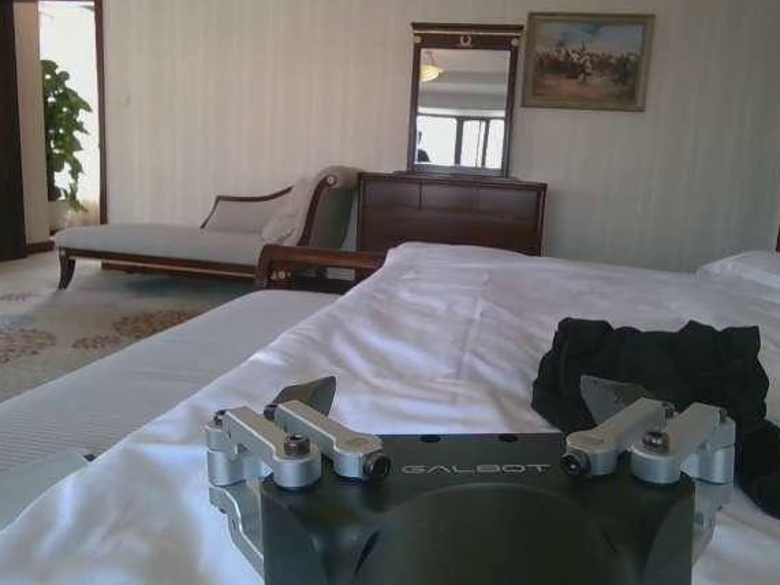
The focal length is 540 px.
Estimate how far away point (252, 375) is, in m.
0.599
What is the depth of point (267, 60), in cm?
373.9
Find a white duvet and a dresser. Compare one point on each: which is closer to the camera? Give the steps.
White duvet: pixel (432, 349), depth ~ 71.7 cm
Dresser: pixel (496, 212), depth ~ 320.5 cm
Depths: 71.7 < 320.5
Answer: white duvet
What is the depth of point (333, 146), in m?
3.765
